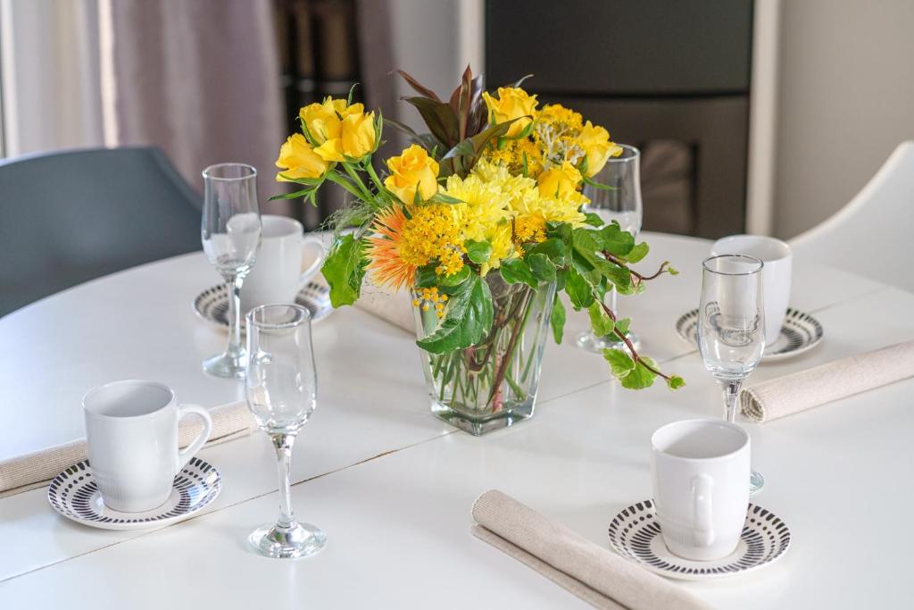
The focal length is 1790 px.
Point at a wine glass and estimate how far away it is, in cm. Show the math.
Pixel: (281, 413)
Edges: (278, 305), (289, 557)
Apparent size = √((289 − 278)² + (557 − 305)²) = 252 px
Actual size ≈ 20.0 cm
Depth = focal length × actual size ÷ apparent size = 1790 × 20.0 ÷ 252 = 142.1 cm
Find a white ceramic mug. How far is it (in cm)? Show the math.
Pixel: (700, 487)
Edges: (698, 421), (702, 560)
Apparent size = √((702 − 698)² + (560 − 421)²) = 139 px
Actual size ≈ 10.9 cm
Depth = focal length × actual size ÷ apparent size = 1790 × 10.9 ÷ 139 = 140.4 cm
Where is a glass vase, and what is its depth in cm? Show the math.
Pixel: (492, 360)
Edges: (452, 424), (544, 283)
Apparent size = √((544 − 452)² + (424 − 283)²) = 168 px
Actual size ≈ 15.6 cm
Depth = focal length × actual size ÷ apparent size = 1790 × 15.6 ÷ 168 = 166.2 cm
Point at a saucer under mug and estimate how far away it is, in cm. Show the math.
Pixel: (663, 563)
Edges: (610, 540), (788, 546)
Apparent size = √((788 − 610)² + (546 − 540)²) = 178 px
Actual size ≈ 14.3 cm
Depth = focal length × actual size ÷ apparent size = 1790 × 14.3 ÷ 178 = 143.8 cm
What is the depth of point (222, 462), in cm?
160.3
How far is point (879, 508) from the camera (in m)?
1.503
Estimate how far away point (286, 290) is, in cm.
195.0
